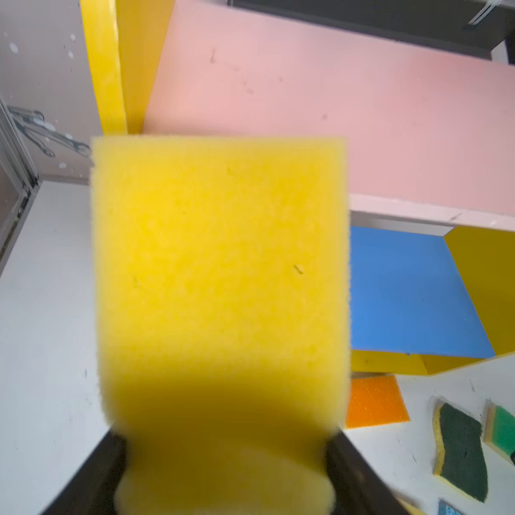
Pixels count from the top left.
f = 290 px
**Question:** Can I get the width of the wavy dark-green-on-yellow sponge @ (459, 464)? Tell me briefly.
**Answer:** That'd be about 73 millimetres.

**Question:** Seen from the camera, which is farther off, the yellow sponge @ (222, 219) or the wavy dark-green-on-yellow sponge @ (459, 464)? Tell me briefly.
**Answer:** the wavy dark-green-on-yellow sponge

